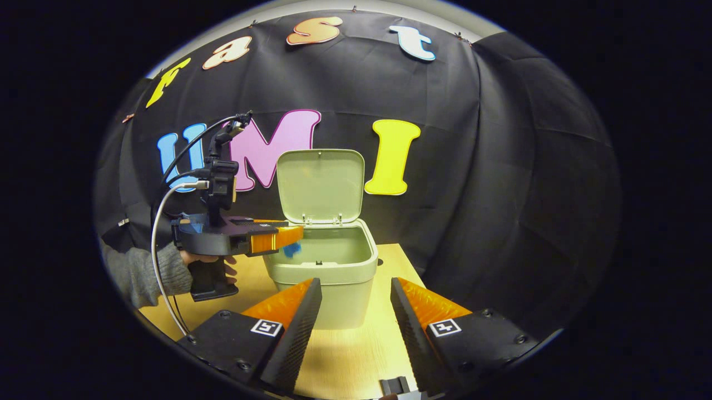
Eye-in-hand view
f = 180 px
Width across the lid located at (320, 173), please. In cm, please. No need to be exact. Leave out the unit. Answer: 20
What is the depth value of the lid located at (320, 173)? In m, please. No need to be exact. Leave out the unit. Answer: 0.38
